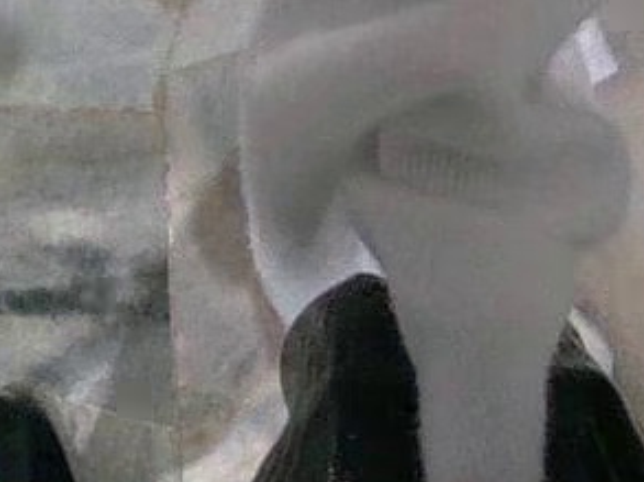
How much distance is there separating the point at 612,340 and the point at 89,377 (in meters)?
0.387

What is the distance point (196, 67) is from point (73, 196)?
13.8 cm

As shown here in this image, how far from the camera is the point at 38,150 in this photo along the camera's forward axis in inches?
28.06

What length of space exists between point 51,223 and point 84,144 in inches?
2.61

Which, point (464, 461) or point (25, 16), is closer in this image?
point (464, 461)

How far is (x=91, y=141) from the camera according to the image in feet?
2.318

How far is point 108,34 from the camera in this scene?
717 mm

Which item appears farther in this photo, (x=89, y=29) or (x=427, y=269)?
(x=89, y=29)

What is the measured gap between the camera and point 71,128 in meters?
0.711

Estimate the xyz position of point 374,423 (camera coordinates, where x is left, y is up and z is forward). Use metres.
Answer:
(-0.004, -0.013, 0.062)

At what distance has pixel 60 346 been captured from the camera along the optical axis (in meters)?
0.687

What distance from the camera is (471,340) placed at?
2.58 inches

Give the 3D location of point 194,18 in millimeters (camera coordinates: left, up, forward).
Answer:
(97, 170, 707)

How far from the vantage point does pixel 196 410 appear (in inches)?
26.07

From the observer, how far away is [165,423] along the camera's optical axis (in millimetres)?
665

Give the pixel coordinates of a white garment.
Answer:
[451, 47]

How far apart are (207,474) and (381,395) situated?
2.030 feet
